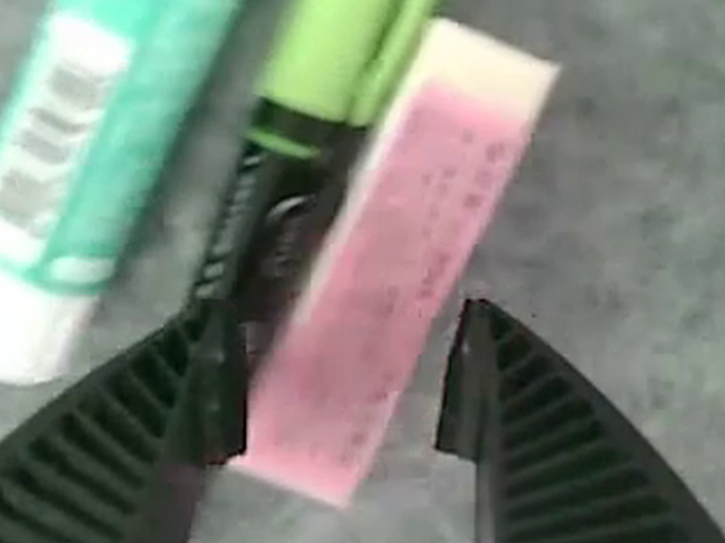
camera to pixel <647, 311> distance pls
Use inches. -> 5.7 inches
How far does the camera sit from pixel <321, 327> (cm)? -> 12.8 centimeters
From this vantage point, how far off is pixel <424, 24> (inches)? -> 4.9 inches
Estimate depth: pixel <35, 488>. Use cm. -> 9.8 centimeters
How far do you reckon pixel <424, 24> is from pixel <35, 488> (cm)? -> 6.8 centimeters
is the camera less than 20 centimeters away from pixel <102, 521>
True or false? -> True
